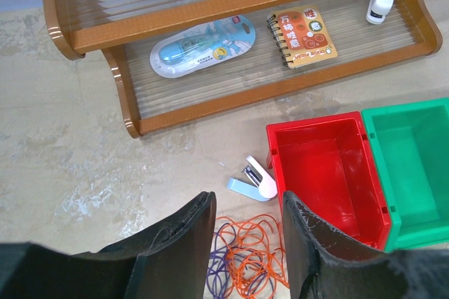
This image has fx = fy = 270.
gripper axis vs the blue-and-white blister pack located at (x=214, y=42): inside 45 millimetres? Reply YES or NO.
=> NO.
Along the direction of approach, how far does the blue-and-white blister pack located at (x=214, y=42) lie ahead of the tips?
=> About 323 millimetres.
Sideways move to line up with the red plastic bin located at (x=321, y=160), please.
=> 95 millimetres right.
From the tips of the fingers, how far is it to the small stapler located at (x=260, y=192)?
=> About 209 millimetres.
